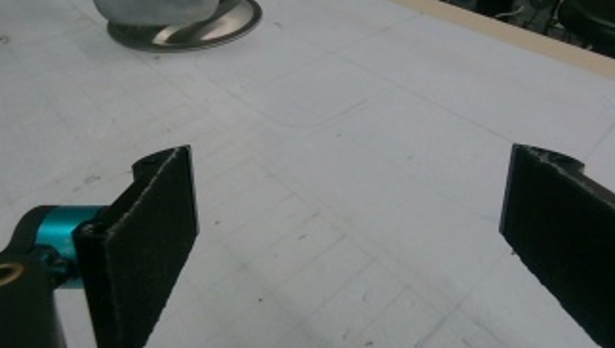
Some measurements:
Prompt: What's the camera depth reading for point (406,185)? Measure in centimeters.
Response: About 23.4cm

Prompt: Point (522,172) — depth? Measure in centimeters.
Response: About 9.4cm

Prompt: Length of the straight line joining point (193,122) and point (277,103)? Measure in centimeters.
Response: About 6.0cm

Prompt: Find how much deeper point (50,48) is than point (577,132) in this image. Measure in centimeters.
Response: About 8.8cm

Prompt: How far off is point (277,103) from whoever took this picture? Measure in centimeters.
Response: About 29.3cm

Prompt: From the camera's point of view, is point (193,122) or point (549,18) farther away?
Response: Point (549,18)

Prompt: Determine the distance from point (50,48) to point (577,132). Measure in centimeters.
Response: About 42.1cm

